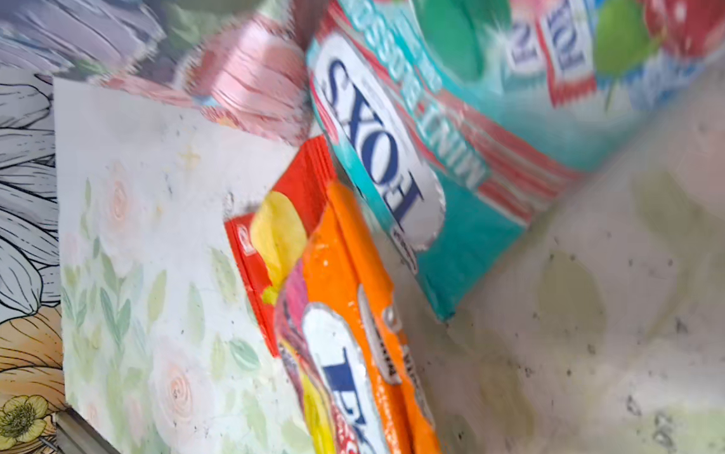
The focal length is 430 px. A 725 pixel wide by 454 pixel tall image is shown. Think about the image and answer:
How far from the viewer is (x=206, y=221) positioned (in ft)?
1.059

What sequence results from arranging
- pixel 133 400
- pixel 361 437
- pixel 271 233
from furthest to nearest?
pixel 133 400, pixel 271 233, pixel 361 437

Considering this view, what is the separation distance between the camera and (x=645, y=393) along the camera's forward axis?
0.403ft

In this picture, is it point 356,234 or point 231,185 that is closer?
point 356,234

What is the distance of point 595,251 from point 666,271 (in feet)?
0.074

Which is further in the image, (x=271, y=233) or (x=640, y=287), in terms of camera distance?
(x=271, y=233)

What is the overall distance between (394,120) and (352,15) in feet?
0.139

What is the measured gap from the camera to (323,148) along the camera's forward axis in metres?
0.204

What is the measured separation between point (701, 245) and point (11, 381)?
68.8 centimetres

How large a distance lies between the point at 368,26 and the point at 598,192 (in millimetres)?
100

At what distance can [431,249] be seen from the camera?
0.516ft

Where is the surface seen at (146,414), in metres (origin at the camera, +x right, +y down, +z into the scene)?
(-0.188, 0.157, 0.398)

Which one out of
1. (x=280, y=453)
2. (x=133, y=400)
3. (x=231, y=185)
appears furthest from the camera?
(x=133, y=400)

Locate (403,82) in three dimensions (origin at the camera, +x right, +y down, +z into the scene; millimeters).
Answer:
(16, -46, 158)

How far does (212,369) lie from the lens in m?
0.318

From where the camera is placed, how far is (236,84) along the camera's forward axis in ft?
0.701

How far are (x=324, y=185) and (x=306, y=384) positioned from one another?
0.084 m

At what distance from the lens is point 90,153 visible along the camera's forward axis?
473 mm

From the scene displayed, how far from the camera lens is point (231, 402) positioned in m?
0.302

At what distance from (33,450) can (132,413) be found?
10.22 inches

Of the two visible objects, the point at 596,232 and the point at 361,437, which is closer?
the point at 361,437

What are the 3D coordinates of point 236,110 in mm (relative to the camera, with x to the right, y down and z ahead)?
(-56, -49, 221)

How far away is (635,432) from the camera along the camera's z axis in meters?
0.124
